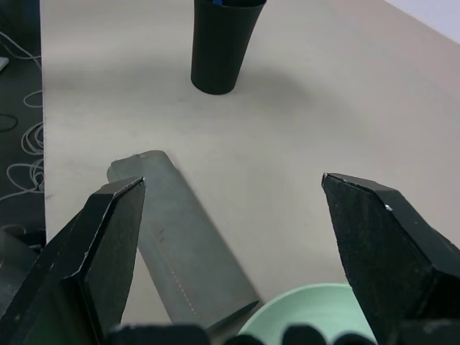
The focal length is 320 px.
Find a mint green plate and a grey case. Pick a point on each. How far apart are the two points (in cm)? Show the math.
Mint green plate: at (327, 307), depth ≈ 22.0 cm
Grey case: at (204, 287), depth ≈ 22.2 cm
Difference across the image ≈ 8.7 cm
Depth difference = 22.2 - 22.0 = 0.2 cm
Distance = √(difference across the image² + depth difference²) = √(8.7² + 0.2²) = 8.7 cm
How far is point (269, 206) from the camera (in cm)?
29.8
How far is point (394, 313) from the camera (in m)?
0.068
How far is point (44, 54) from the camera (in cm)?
43.1
